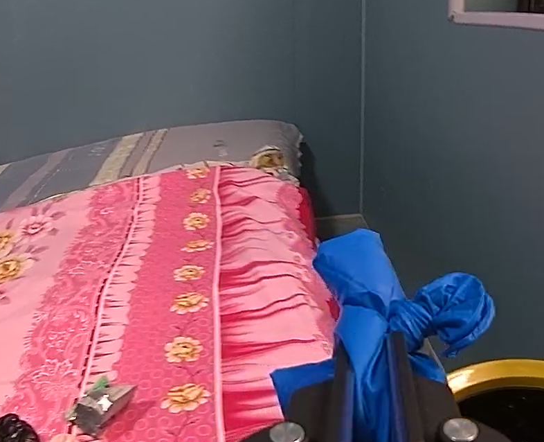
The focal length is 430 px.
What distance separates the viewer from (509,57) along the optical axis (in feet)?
1.964

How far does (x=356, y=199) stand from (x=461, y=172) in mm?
1034

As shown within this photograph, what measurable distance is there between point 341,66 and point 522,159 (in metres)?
1.147

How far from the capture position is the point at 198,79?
163.7cm

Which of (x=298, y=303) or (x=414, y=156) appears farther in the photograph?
(x=414, y=156)

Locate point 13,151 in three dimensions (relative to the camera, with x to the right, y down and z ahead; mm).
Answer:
(-1227, -329, 1706)

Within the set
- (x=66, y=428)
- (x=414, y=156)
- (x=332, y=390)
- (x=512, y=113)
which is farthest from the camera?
(x=414, y=156)

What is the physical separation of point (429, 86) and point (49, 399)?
1.021 meters

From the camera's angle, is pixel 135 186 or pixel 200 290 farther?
pixel 135 186

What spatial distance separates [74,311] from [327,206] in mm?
1423

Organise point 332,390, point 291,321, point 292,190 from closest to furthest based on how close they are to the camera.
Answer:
point 332,390, point 291,321, point 292,190

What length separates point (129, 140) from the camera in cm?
160.8

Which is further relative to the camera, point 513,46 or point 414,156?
point 414,156

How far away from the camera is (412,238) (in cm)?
122.6

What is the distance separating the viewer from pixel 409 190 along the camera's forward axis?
1.222 m

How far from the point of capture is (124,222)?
0.864m

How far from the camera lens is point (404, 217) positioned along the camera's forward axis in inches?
51.04

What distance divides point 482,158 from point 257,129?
929 millimetres

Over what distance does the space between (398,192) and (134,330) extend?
1002 mm

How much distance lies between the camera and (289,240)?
2.423 ft

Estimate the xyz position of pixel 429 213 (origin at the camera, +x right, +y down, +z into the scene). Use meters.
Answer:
(0.415, -0.022, 1.074)

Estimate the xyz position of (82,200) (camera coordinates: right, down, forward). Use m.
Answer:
(-0.463, -0.053, 0.960)

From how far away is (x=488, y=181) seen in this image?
2.404 ft
